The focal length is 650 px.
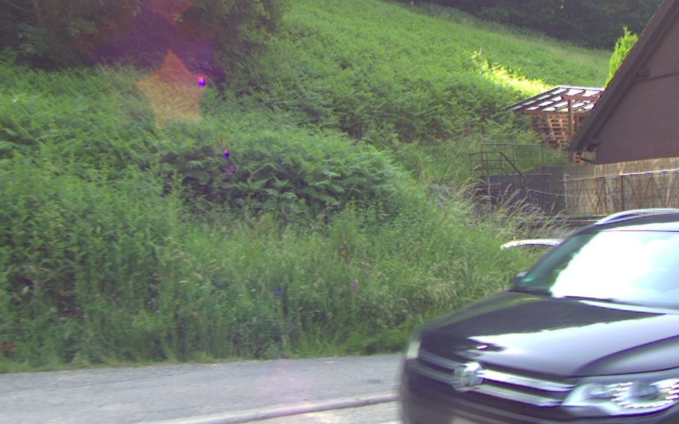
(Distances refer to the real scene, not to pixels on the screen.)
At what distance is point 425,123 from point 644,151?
635 cm

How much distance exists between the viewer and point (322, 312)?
8.61 metres

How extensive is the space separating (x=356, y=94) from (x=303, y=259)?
483 inches

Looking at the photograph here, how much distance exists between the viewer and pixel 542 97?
24274 mm

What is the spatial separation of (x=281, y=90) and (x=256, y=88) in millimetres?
723

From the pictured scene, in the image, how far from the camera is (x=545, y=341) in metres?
4.11

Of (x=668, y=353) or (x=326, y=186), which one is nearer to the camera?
(x=668, y=353)

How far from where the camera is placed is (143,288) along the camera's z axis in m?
7.80

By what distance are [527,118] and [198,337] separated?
18693mm

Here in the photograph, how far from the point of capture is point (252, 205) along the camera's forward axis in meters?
10.6

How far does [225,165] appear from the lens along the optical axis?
1072 centimetres

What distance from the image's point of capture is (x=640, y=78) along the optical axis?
1974 cm

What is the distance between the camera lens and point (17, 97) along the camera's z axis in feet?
34.1

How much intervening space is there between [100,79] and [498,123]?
13434 mm

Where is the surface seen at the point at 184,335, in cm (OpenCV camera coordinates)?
(-185, 141, 758)

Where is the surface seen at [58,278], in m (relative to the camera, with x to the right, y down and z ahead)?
(-3.34, 0.76, 7.37)

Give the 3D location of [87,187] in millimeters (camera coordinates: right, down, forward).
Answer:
(-3247, -304, 8054)

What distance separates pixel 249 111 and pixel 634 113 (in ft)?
37.8

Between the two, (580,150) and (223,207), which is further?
(580,150)

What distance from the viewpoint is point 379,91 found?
70.3ft

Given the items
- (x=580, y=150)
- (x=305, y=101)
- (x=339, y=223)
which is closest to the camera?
(x=339, y=223)

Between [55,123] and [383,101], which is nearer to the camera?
[55,123]

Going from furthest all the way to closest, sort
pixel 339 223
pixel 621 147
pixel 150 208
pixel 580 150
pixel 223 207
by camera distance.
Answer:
pixel 580 150 > pixel 621 147 > pixel 223 207 > pixel 339 223 > pixel 150 208
